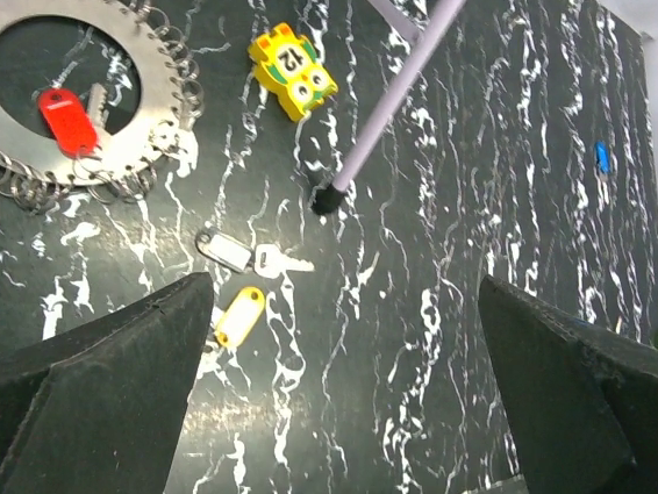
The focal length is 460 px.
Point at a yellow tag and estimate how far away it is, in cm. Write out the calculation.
Pixel: (237, 315)
Opposite edges: (221, 344), (258, 288)
Apparent size = √((258 − 221)² + (344 − 288)²) = 67 px
Real size ≈ 4.9 cm
Distance = focal length × real size / apparent size = 460 × 4.9 / 67 = 33.6 cm
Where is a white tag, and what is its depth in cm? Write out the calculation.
Pixel: (226, 251)
Opposite edges: (196, 235), (249, 264)
Apparent size = √((249 − 196)² + (264 − 235)²) = 60 px
Real size ≈ 4.5 cm
Distance = focal length × real size / apparent size = 460 × 4.5 / 60 = 34.5 cm
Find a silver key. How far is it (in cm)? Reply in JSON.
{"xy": [280, 258], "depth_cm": 36.8}
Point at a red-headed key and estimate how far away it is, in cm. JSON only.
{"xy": [66, 121], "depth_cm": 28.4}
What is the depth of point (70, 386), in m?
0.078
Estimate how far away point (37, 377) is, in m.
0.070
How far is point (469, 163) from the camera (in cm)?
51.7
